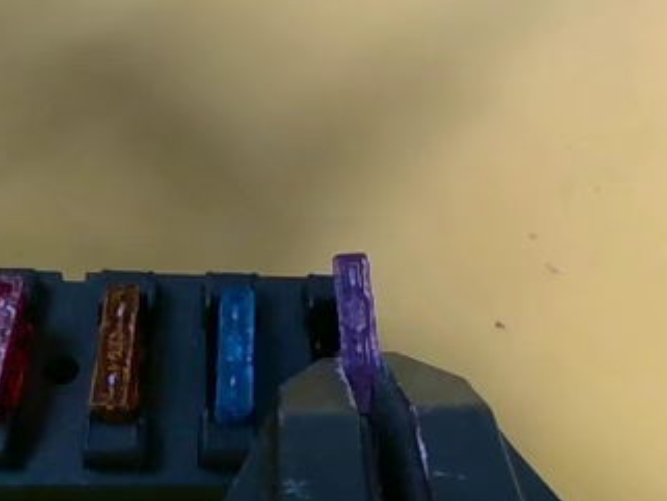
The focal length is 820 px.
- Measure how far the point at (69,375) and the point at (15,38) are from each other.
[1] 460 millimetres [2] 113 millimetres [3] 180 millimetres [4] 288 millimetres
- 2
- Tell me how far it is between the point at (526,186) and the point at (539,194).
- 4 millimetres
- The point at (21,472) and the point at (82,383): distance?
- 16 millimetres
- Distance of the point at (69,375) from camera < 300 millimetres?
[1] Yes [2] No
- 1
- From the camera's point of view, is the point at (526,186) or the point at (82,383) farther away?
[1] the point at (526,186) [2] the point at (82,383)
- 1
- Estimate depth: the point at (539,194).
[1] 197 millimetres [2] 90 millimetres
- 1
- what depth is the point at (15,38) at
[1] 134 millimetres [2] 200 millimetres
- 2
